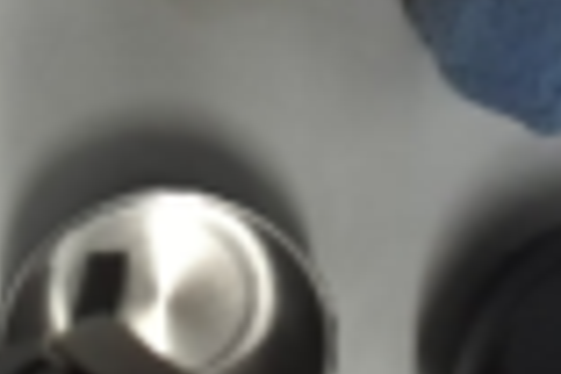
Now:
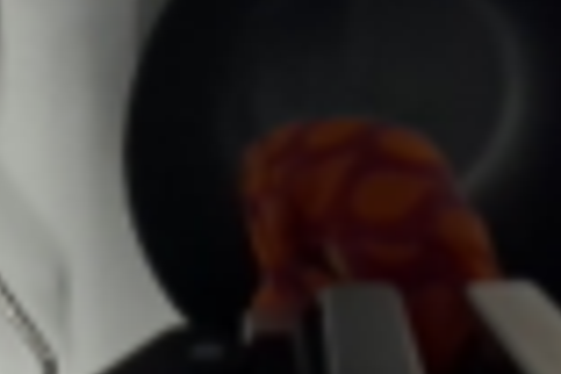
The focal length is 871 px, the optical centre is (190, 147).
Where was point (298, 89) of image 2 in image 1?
[539, 345]
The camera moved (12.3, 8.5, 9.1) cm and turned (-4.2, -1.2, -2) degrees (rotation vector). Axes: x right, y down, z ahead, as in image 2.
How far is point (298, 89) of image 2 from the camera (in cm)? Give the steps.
Same point in image 1: (539, 345)
Lens distortion: small
Corrected for the turn = (539, 345) rotated by (4.2, 1.2, 2) degrees = (549, 292)
Parallax in x = 549 − 298 = 251 px
Pixels from centre = 549 − 190 = 359 px
Depth = (focal length × move right − pixels from centre × move ahead) ÷ parallax = (871 × 12.3 − 359 × 9.1) ÷ 251 = (10713.3 − 3266.9) ÷ 251 = 7446.4 ÷ 251 = 29.7 cm
